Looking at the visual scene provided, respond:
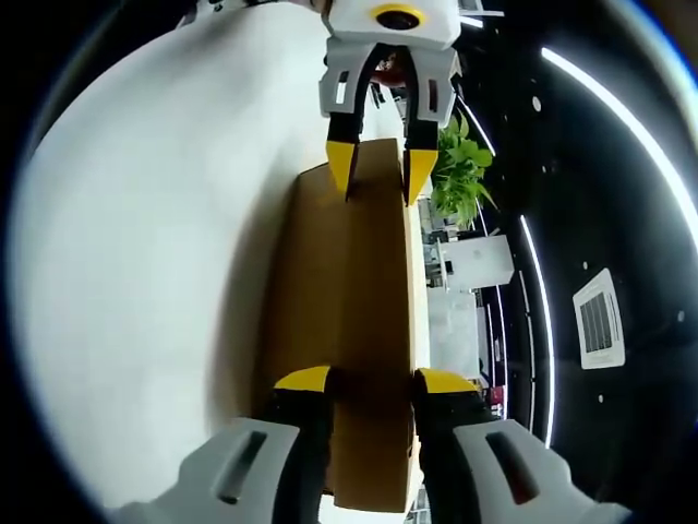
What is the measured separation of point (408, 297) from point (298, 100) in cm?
30.3

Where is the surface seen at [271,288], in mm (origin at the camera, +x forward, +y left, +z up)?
(181, 79, -19)

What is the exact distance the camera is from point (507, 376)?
4.42 metres

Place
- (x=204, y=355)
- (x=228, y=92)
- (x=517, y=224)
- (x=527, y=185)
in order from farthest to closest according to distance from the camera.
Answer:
(x=517, y=224) → (x=527, y=185) → (x=228, y=92) → (x=204, y=355)

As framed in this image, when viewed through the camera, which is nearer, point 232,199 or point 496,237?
point 232,199

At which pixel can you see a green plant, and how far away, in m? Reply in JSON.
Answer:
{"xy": [458, 169], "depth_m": 0.601}

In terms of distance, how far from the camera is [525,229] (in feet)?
11.90

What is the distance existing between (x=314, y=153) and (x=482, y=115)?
17.523 ft

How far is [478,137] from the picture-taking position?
13.783ft

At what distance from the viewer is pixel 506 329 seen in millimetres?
4645

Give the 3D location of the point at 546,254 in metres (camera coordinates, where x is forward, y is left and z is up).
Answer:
(2.997, -3.087, 0.196)

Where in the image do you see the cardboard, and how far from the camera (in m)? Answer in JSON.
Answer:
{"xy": [360, 317], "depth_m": 0.129}

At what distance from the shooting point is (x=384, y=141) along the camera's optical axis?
0.689 feet

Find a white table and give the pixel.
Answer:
[142,251]

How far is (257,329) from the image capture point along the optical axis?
6.47 inches

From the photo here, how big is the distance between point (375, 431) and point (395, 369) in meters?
0.04

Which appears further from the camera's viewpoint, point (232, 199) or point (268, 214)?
point (268, 214)

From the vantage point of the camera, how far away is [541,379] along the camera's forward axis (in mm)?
3162

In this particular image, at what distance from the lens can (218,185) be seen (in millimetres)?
142

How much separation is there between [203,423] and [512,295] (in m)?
5.86
